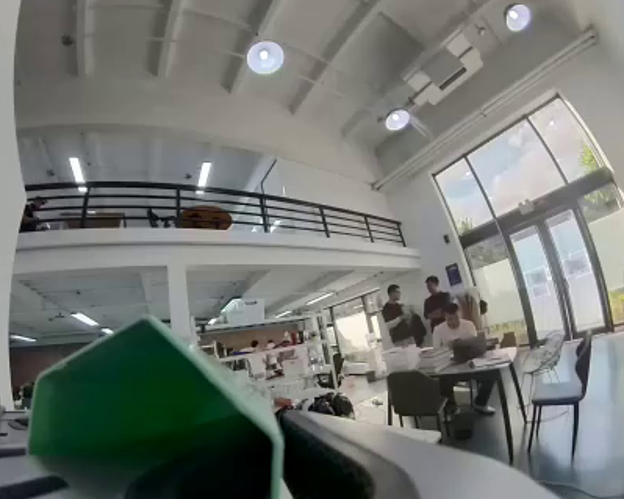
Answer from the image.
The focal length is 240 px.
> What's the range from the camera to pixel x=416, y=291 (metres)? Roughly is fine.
~5.58 metres
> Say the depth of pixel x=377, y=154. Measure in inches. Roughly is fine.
~261 inches
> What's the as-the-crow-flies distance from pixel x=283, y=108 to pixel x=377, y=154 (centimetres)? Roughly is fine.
~286 centimetres
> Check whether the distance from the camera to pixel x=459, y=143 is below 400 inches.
Yes
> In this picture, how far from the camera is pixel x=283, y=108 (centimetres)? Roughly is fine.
~521 centimetres
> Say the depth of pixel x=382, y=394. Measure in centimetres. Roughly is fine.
~374 centimetres
